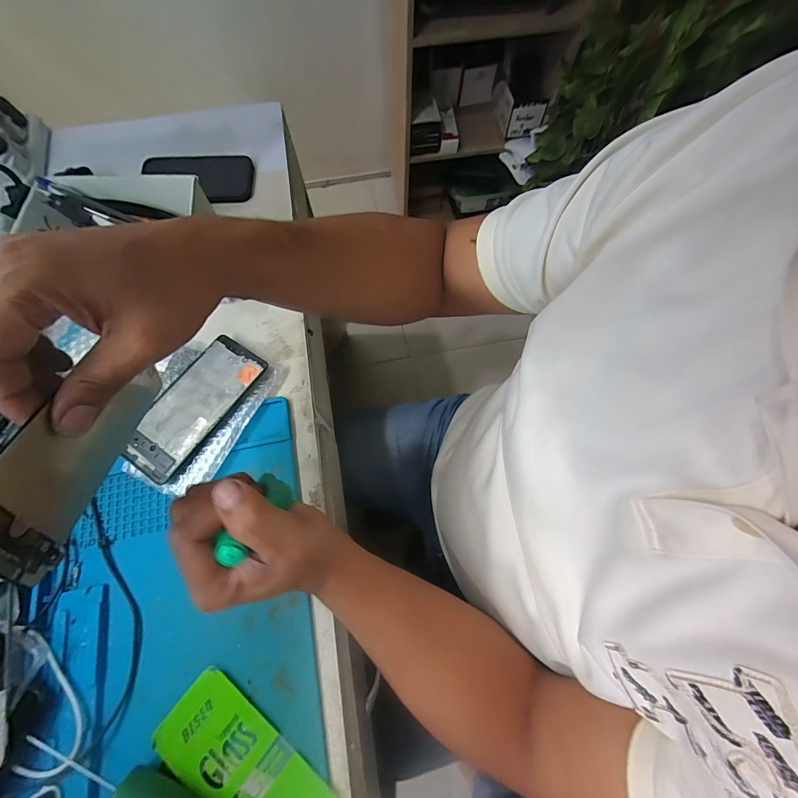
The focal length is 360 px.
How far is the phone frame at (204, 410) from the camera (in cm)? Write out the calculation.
Opposite edges: (243, 347), (136, 470)
Real span parallel to the image plane ~ 17.4 cm
Span in pixels = sqrt((243 - 136)**2 + (470 - 347)**2) = 163 px
Distance = focal length * real span / span in pixels = 360 * 17.4 / 163 = 38.4 cm
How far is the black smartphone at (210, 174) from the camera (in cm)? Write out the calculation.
Opposite edges: (141, 173), (255, 173)
Real span parallel to the image plane ~ 16.0 cm
Span in pixels = 255 - 141 = 114 px
Distance = focal length * real span / span in pixels = 360 * 16.0 / 114 = 50.5 cm
